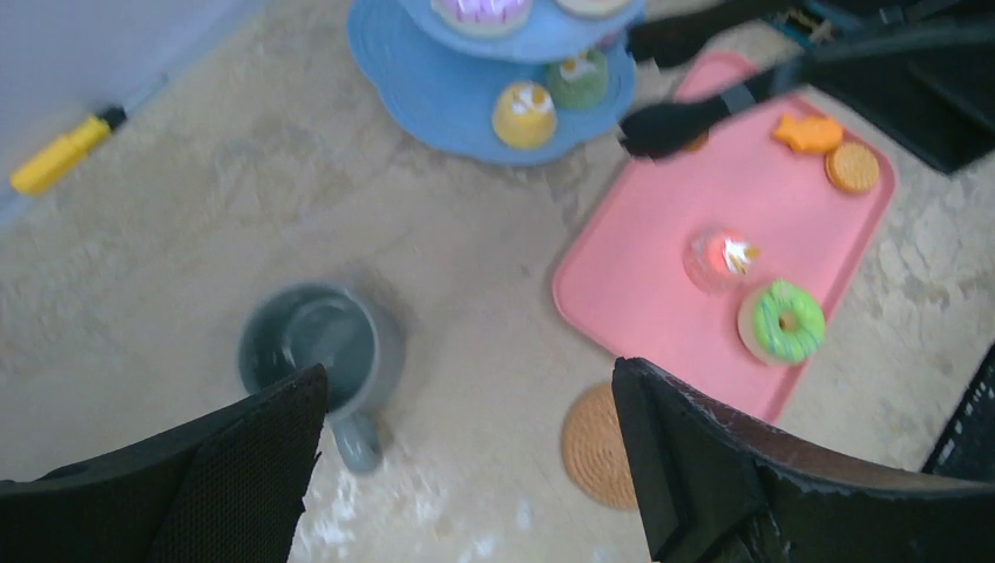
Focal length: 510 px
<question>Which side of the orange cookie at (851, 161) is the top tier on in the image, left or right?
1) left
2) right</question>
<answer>1</answer>
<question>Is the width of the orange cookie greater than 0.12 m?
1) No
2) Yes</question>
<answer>1</answer>
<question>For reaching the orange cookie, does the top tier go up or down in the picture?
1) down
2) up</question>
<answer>1</answer>
